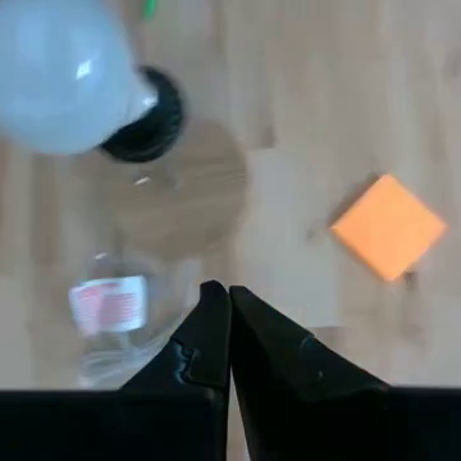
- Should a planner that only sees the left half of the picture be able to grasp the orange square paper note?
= no
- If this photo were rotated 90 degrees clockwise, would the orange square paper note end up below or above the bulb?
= below
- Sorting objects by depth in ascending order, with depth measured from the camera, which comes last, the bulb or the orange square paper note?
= the orange square paper note
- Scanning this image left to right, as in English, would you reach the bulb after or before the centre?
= before
